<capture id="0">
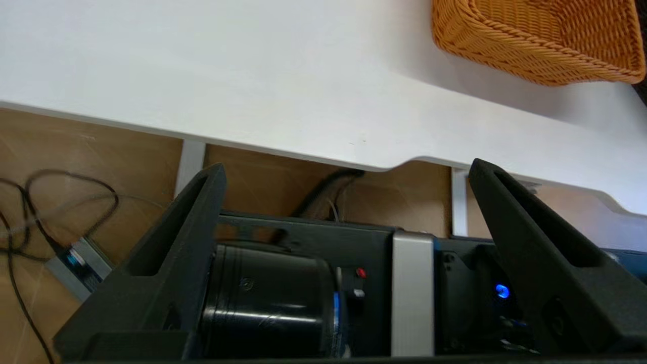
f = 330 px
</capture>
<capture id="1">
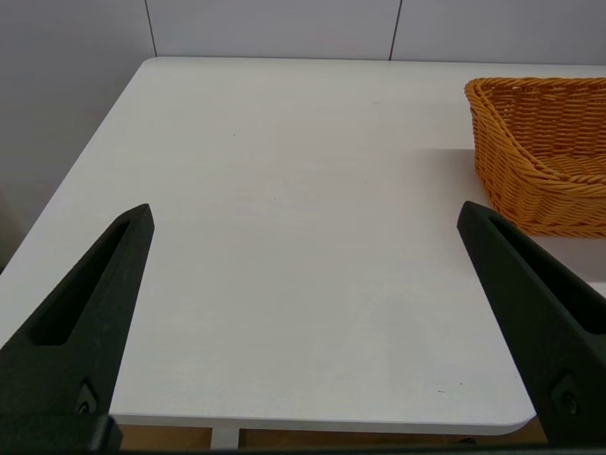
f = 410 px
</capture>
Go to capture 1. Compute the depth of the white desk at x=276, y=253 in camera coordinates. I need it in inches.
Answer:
I'd estimate 14.7 inches.
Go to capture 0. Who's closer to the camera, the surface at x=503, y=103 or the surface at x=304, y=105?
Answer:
The closer one is the surface at x=304, y=105.
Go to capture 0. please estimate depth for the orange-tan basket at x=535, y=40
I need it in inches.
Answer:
It's roughly 14.7 inches from the lens.
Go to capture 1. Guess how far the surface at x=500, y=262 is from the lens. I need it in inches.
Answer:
It's roughly 4.0 inches from the lens.
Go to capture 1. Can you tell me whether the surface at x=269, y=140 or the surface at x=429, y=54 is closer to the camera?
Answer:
Pretty sure it's the surface at x=269, y=140.
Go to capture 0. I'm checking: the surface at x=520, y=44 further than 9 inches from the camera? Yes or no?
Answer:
yes
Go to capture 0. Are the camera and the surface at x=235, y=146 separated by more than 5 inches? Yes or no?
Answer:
yes
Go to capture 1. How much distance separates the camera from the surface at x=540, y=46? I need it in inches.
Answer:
Roughly 27.6 inches.
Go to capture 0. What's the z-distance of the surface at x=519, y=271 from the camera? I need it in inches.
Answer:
Roughly 3.6 inches from the viewpoint.
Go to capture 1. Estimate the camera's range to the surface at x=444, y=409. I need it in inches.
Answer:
The camera is 11.1 inches from the surface at x=444, y=409.
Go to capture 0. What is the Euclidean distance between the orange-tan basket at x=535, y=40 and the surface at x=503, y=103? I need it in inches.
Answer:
Roughly 3.9 inches in a straight line.
